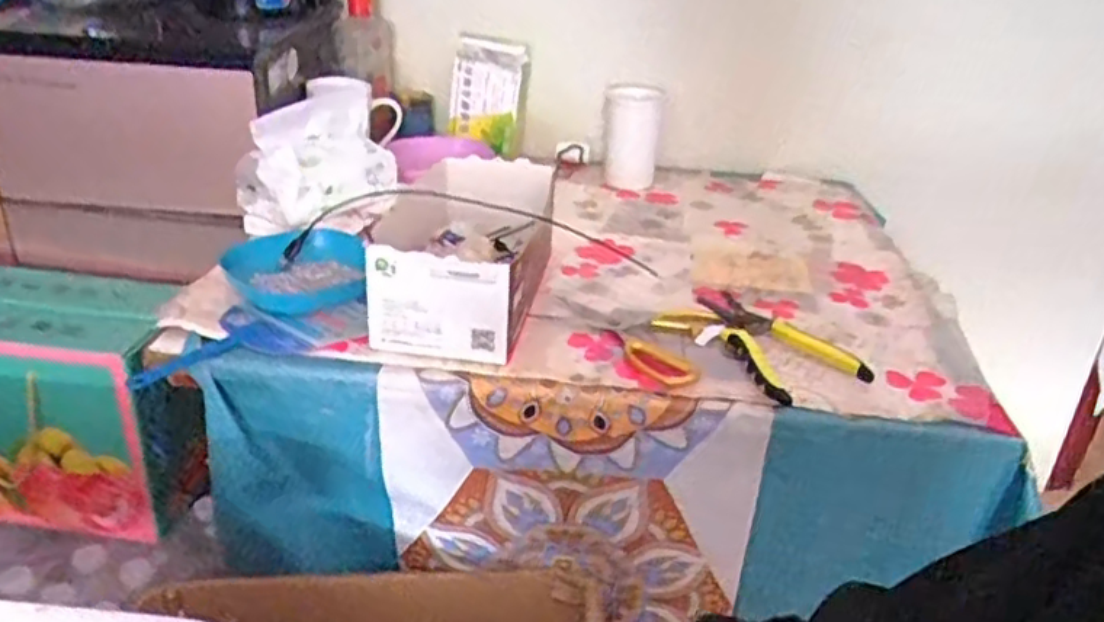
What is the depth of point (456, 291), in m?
0.75
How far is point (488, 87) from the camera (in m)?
1.13
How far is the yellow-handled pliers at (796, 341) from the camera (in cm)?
75.8
